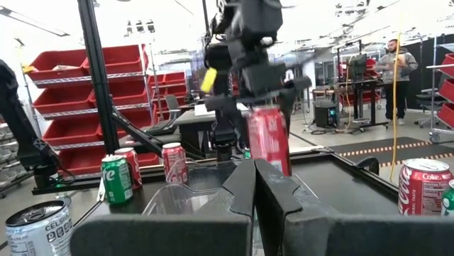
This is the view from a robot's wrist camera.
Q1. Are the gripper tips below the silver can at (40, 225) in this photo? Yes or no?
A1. No

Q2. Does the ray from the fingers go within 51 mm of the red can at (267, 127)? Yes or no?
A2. No

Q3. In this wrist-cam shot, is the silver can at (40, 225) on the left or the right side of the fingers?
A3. Left

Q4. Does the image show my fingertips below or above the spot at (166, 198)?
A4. Above

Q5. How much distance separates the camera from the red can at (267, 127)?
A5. 365 mm

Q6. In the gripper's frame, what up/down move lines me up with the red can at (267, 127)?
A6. Down 70 mm

